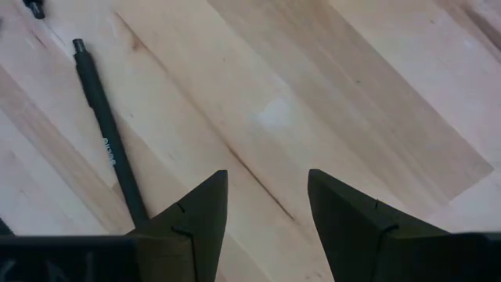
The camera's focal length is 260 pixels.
how far till the fingertips are even with the black pen at (86,66)
[centimetres]
Answer:
6.9 cm.
Is it an upward or downward move in the gripper's image to point at the black pen at (86,66)?
Answer:
Up.
I need to line up with the black pen at (86,66). How far sideways, in centimetres?
Answer:
11.3 cm left.
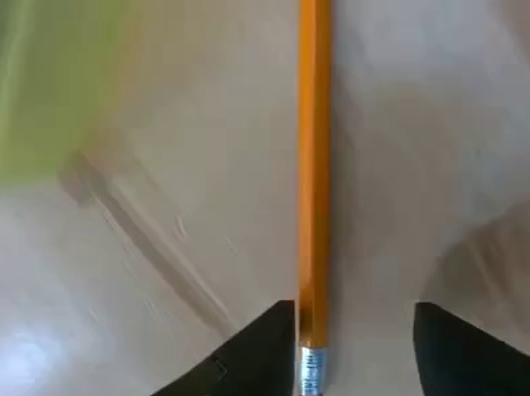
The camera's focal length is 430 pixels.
how far till the fingertips are even with the orange pencil at (317,31)
[centimetres]
Answer:
1.2 cm.
Is it an upward or downward move in the gripper's image to point at the orange pencil at (317,31)?
Answer:
Up.
I need to line up with the orange pencil at (317,31). How far sideways, in centimetres?
Answer:
1.0 cm left.
